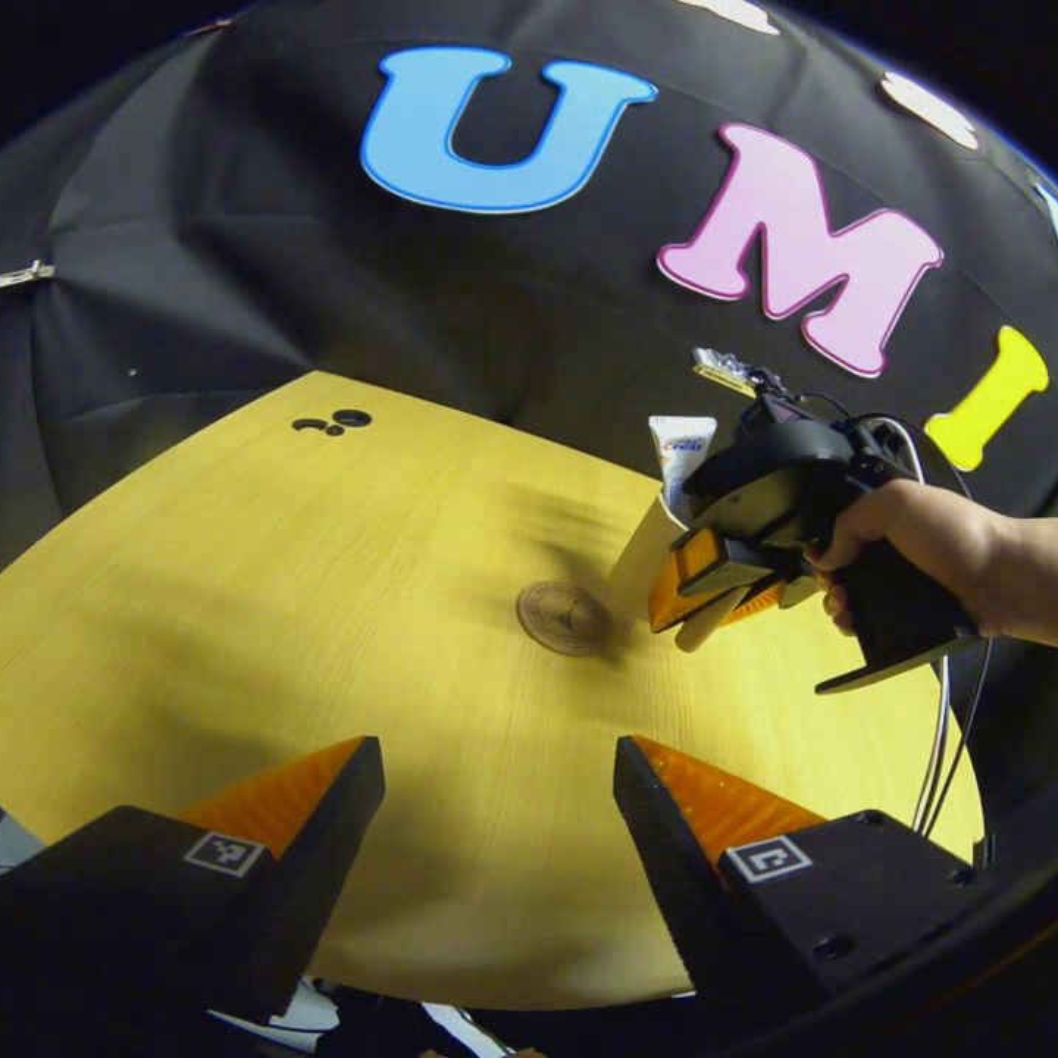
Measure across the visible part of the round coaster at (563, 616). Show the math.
Actual size ≈ 8.5 cm
Edge pixels: (519, 595), (605, 638)
Size in pixels = sqrt((605 - 519)^2 + (638 - 595)^2) = 96 px
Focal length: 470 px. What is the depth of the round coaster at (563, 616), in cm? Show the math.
Distance = focal length * actual size / size in pixels = 470 * 8.5 / 96 = 41.6 cm
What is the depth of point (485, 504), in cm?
49.4
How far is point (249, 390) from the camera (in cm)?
62.5
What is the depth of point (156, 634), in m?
0.249
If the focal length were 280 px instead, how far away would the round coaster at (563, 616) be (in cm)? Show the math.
Distance = focal length * actual size / size in pixels = 280 * 8.5 / 96 = 24.8 cm
